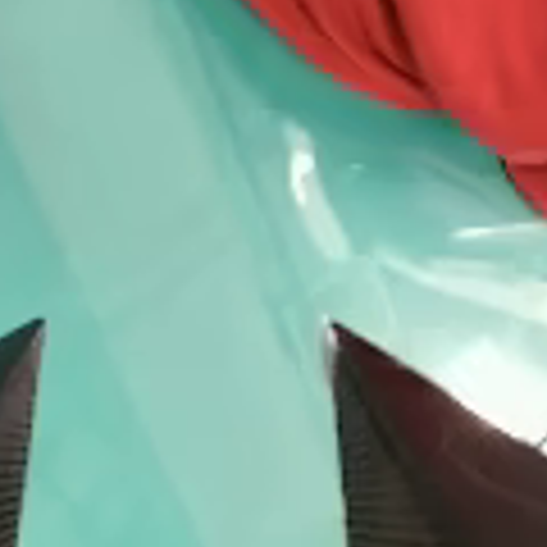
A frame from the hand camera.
The distance from the camera to pixel x=371, y=180 is 47.6 cm.
The distance from the camera to pixel x=170, y=202 is 41.2 cm.
The distance of pixel x=98, y=407 from pixel x=252, y=262 is about 8.6 cm.
Along the camera's viewing axis, pixel x=252, y=262 is 44.0 cm out.
Between pixel x=371, y=180 and pixel x=266, y=198, the distance is 5.8 cm.
In this image, the depth of pixel x=234, y=47 is roughly 42.4 cm.
